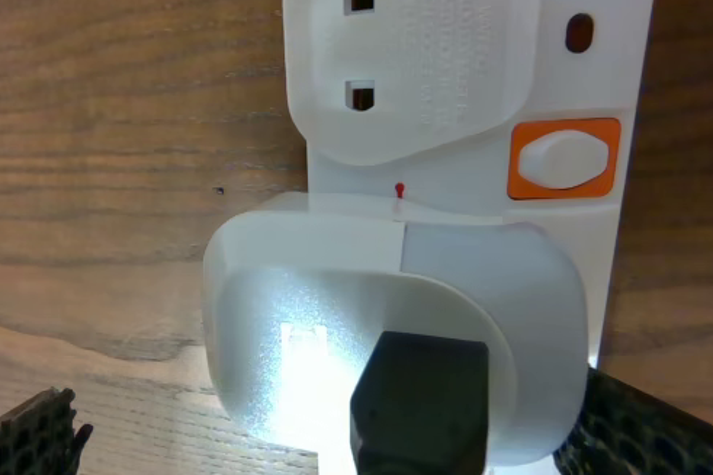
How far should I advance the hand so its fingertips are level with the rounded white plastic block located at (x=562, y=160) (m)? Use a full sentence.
The axial distance from the jaws to the rounded white plastic block located at (x=562, y=160) is 0.020 metres.
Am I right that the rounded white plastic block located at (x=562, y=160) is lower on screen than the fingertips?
No.
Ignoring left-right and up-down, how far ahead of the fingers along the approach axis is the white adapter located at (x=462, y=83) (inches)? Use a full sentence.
Ignoring sideways offset, the white adapter located at (x=462, y=83) is ahead of the fingertips along the approach axis by 0.9 inches.
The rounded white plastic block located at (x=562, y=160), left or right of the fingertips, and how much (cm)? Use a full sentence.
The lateral shift required before the jaws line up with the rounded white plastic block located at (x=562, y=160) is 5.4 centimetres right.
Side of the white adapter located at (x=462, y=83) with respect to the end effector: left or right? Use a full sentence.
For alignment with the white adapter located at (x=462, y=83), the direction of travel is right.
